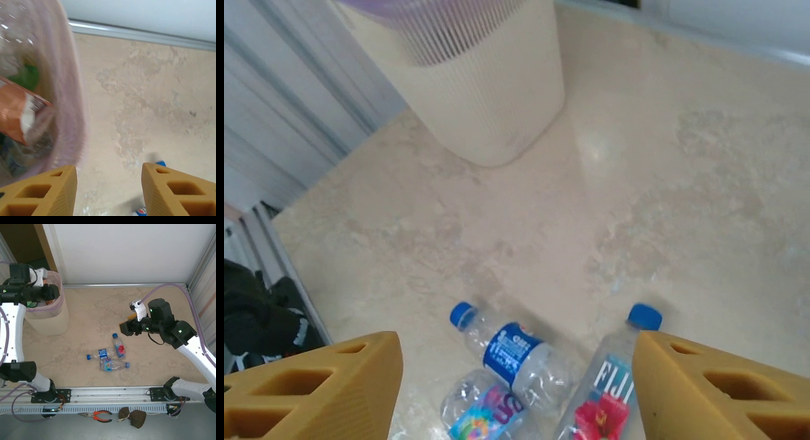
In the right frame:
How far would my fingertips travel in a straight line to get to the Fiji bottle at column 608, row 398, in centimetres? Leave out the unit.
25.6
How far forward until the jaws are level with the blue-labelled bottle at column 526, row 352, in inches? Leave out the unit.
7.3
